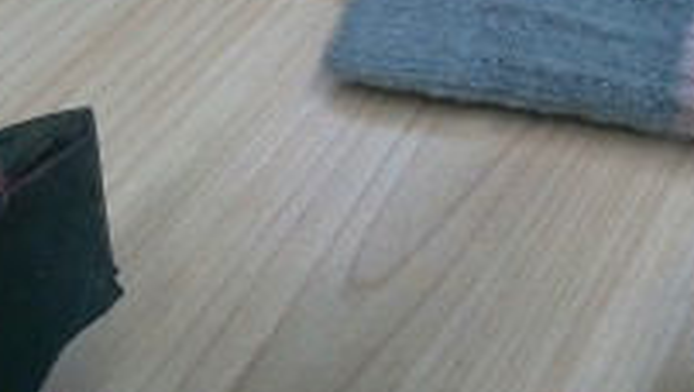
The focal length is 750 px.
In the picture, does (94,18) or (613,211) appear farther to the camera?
(94,18)

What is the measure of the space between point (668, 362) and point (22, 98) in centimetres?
13.0

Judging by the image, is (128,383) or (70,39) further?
(70,39)

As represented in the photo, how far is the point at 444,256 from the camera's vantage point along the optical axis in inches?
4.95

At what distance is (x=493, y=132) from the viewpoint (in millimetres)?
138

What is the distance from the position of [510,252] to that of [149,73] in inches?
3.21

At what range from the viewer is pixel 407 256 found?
12.7cm

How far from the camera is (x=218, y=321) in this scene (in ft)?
0.408

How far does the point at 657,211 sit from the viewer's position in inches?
4.95

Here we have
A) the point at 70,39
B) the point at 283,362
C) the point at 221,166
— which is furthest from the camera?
the point at 70,39

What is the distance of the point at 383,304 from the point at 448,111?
4.1 cm

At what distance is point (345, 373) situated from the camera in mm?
117

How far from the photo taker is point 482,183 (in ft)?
0.434

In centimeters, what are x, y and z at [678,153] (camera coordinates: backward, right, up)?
(-13.1, 6.0, 0.8)

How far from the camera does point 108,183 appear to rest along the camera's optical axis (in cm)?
14.1

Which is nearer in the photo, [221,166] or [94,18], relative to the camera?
[221,166]

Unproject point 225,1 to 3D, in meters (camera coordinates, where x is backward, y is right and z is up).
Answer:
(-0.164, -0.027, 0.043)

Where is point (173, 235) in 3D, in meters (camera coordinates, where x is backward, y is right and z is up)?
(-0.134, -0.030, -0.006)

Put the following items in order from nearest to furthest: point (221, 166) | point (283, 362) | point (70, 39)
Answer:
point (283, 362)
point (221, 166)
point (70, 39)

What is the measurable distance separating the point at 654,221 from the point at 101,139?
10.3cm

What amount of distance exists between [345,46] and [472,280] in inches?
2.00

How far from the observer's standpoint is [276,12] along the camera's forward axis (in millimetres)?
161

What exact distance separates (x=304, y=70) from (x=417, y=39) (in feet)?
0.082
